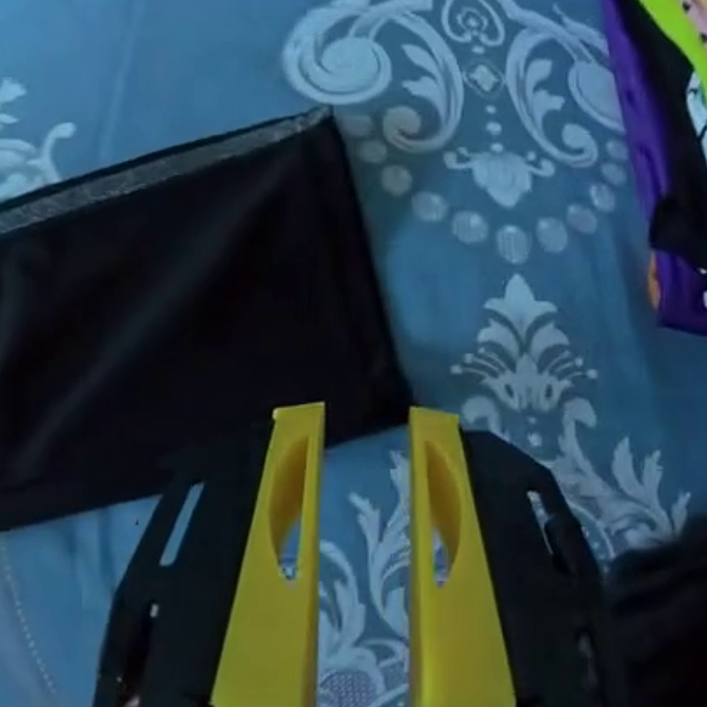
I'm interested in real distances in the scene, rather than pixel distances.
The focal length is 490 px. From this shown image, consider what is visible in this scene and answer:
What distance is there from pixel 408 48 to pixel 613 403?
328 mm

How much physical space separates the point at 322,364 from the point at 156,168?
19.8 cm

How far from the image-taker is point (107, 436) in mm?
300

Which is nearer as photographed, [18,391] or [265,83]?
[18,391]

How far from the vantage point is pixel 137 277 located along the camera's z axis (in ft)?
1.05

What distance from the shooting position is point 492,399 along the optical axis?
1.008 ft

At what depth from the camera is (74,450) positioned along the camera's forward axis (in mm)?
299

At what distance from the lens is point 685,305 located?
10.89 inches

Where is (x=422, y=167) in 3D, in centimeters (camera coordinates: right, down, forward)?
(4.9, -13.8, 35.1)

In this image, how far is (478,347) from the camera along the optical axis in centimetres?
31.6

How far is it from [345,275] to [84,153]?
252 mm

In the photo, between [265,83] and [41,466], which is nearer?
[41,466]

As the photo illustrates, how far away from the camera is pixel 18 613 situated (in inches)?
10.98

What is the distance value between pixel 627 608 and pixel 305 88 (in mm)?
421

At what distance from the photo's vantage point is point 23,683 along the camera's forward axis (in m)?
0.27

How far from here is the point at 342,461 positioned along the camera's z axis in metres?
0.30

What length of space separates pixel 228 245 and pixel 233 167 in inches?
2.53

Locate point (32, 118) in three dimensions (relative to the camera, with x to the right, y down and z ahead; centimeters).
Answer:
(-29.2, -22.5, 37.8)

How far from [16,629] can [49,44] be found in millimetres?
530

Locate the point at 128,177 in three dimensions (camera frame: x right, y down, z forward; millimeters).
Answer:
(-168, -136, 343)
